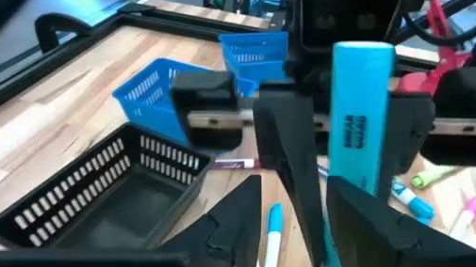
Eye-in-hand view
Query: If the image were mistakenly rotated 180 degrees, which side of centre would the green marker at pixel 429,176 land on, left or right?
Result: Left.
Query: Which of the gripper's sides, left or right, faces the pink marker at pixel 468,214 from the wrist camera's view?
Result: Right.
